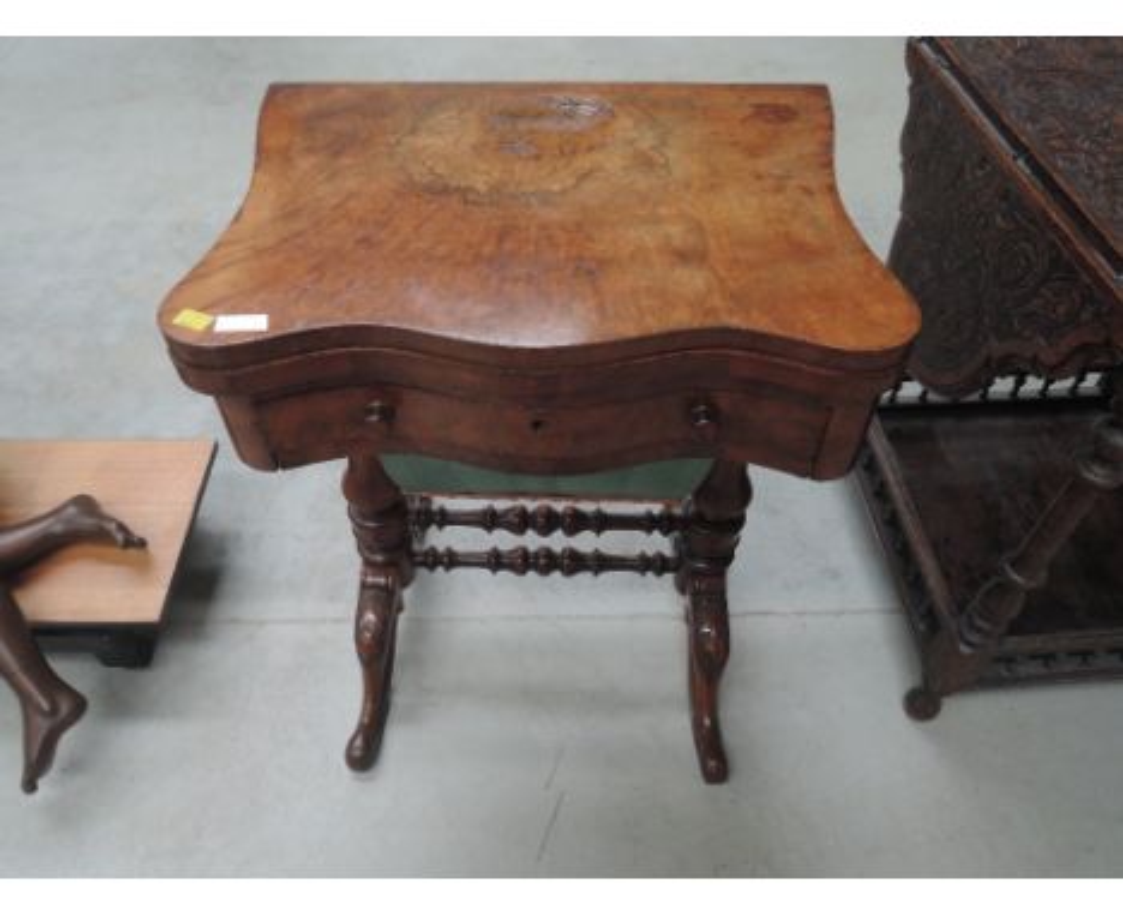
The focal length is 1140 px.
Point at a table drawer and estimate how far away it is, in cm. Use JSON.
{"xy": [545, 430], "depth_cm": 90.8}
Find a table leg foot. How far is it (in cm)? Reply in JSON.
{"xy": [711, 601], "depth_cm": 124.9}
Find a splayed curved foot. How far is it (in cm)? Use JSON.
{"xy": [375, 663], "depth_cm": 126.7}
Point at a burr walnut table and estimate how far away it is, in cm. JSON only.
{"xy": [543, 322], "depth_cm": 85.7}
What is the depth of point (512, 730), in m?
1.333
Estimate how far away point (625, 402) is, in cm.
89.6
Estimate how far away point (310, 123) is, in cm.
104.3
